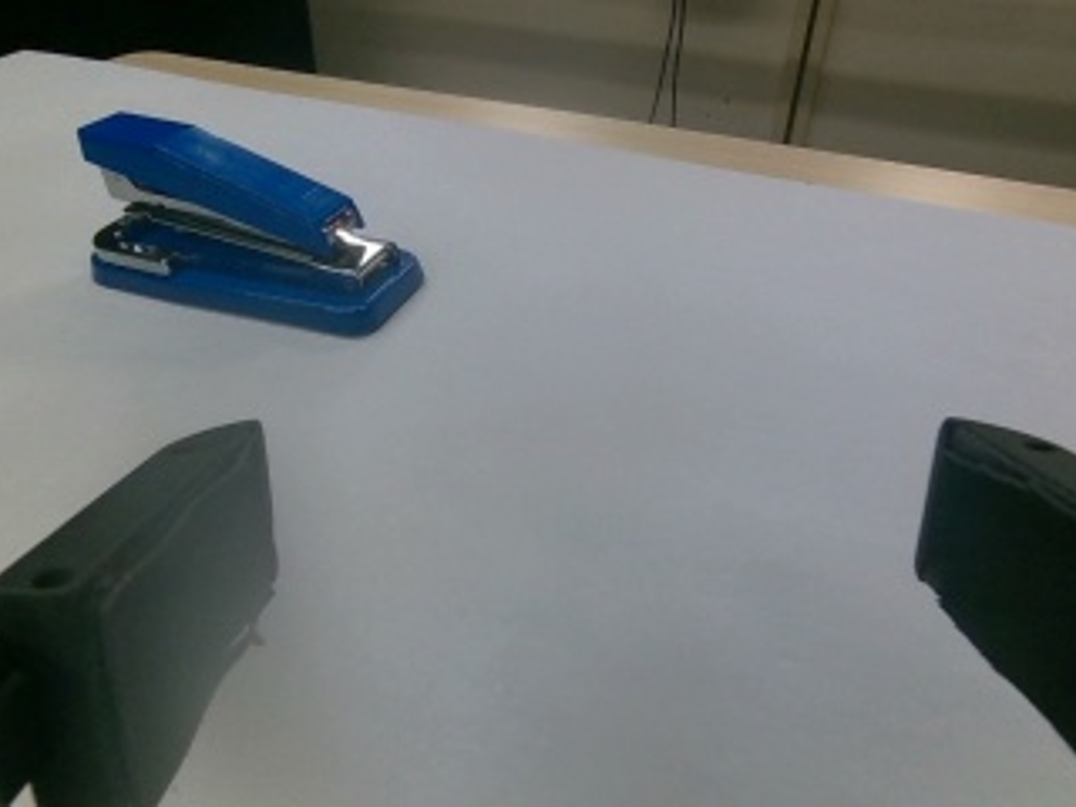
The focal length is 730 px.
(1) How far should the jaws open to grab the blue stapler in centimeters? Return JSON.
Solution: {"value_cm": 5.9}
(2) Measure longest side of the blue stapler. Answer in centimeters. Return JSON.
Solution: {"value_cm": 12.5}
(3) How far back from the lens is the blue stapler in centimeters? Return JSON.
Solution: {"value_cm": 27.5}
